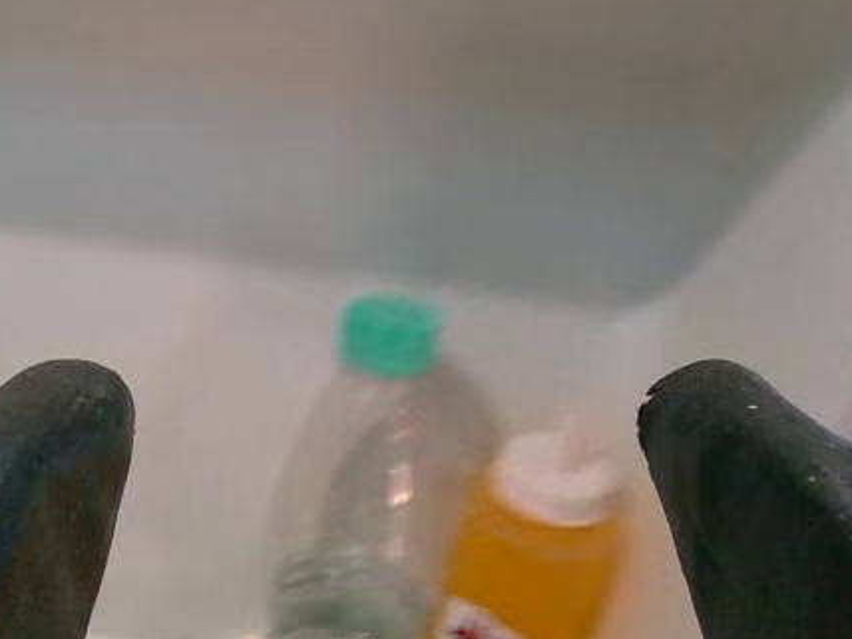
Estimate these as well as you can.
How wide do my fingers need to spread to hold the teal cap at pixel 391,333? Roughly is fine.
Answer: about 0.03 m
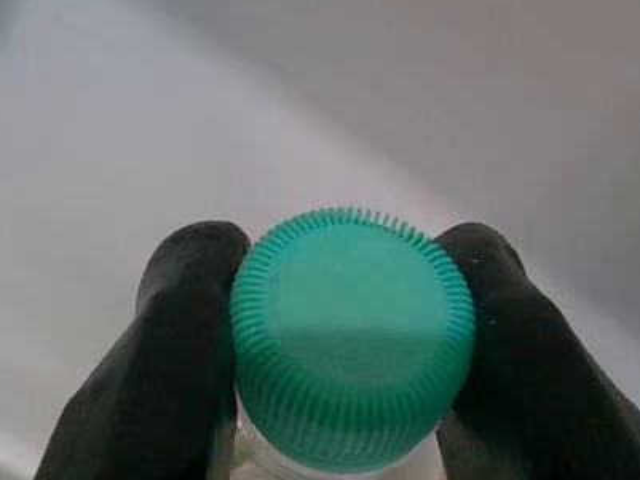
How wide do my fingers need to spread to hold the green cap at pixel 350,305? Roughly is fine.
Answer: about 0.03 m
